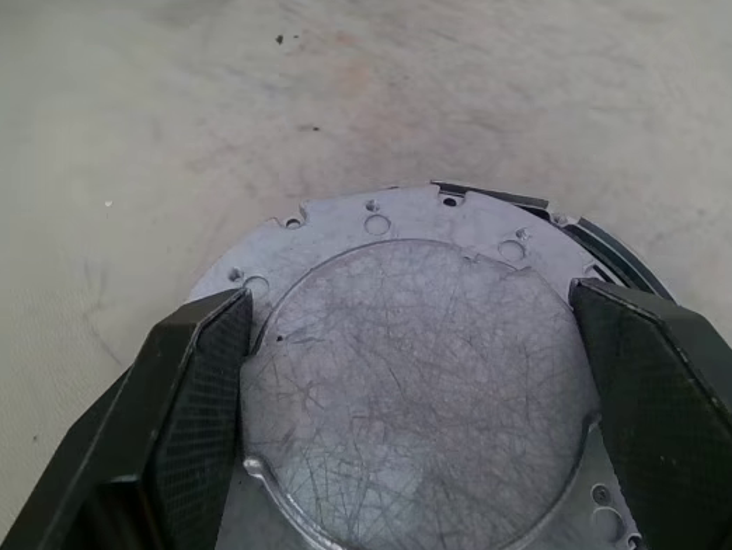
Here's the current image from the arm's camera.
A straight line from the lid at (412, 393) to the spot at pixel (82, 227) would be 103 millimeters long.
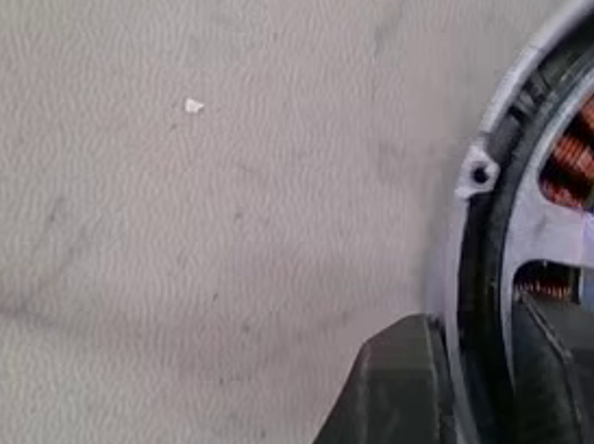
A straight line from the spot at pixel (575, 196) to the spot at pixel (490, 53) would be 30 millimeters long.
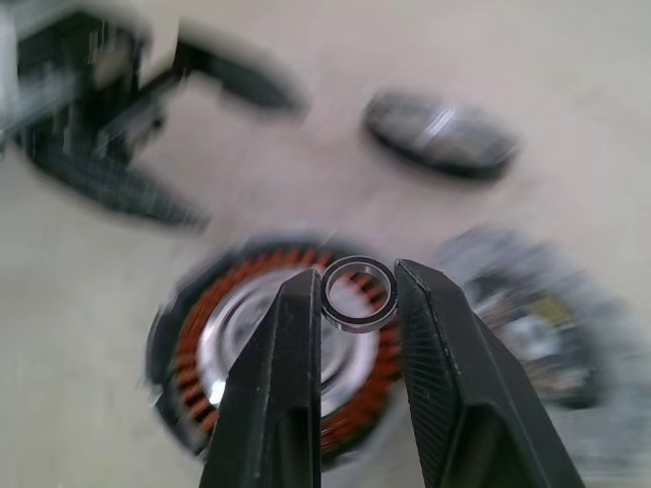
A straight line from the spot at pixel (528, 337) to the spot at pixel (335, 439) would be 85 millimeters long.
